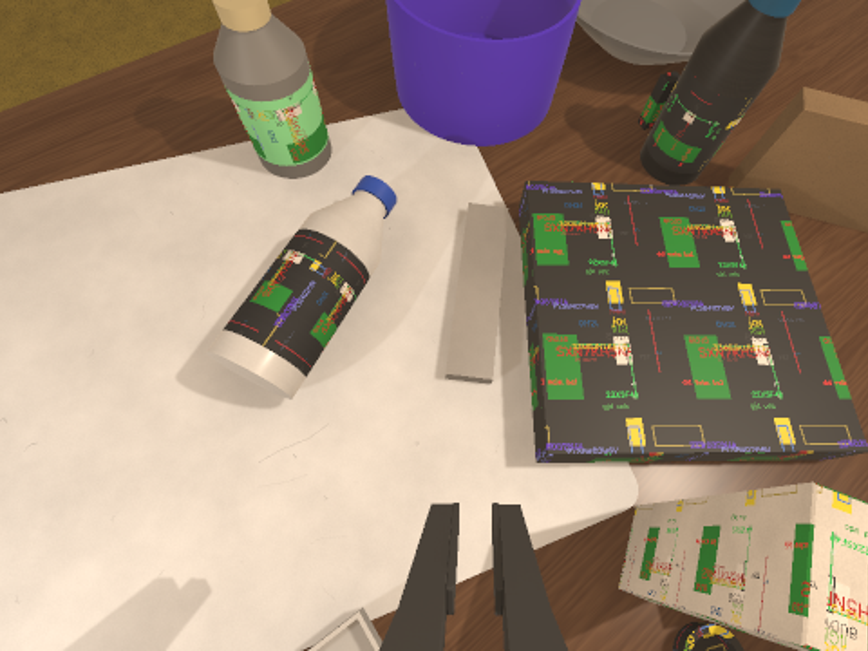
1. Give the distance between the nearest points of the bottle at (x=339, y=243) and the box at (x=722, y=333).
9.5 centimeters
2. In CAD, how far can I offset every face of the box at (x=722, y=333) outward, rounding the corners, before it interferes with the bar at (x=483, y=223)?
1.0 centimeters
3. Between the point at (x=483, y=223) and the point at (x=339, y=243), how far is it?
11.7 centimeters
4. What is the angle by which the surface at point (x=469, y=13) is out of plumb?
2 degrees
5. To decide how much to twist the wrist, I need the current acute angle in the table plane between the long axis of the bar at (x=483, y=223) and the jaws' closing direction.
85 degrees
